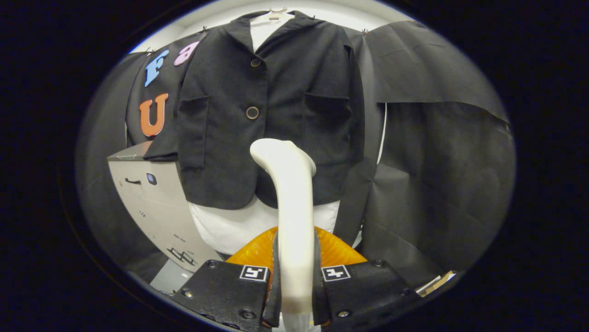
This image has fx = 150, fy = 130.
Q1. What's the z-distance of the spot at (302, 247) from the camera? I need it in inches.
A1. 3.7 inches

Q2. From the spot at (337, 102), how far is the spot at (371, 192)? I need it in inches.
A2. 28.9 inches

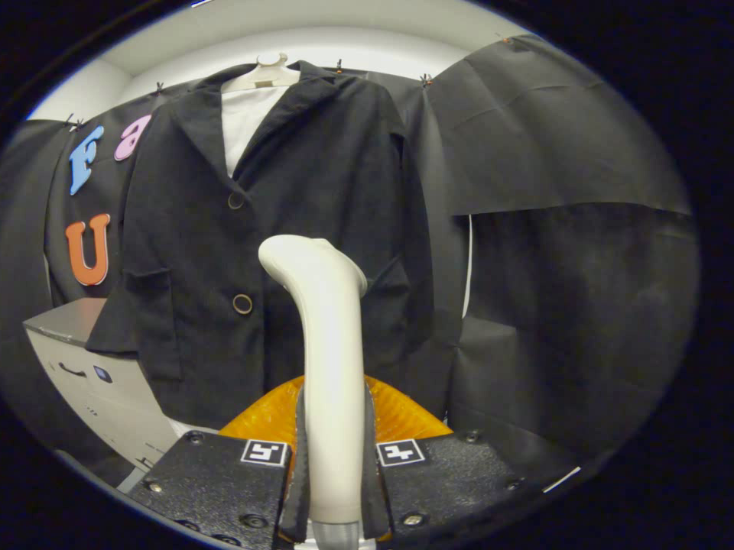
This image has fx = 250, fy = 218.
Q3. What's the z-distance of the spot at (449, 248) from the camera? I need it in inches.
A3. 31.1 inches

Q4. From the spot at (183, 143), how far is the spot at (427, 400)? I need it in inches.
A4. 43.5 inches

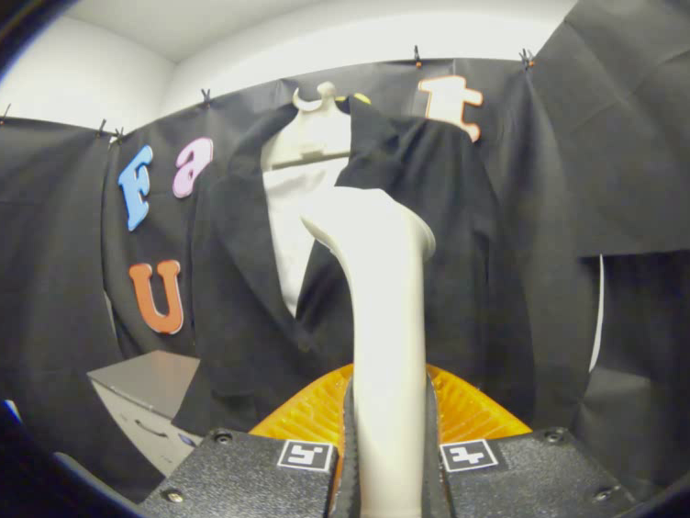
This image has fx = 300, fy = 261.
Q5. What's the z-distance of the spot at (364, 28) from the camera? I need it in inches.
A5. 33.3 inches

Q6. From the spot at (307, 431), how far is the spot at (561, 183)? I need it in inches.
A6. 33.2 inches

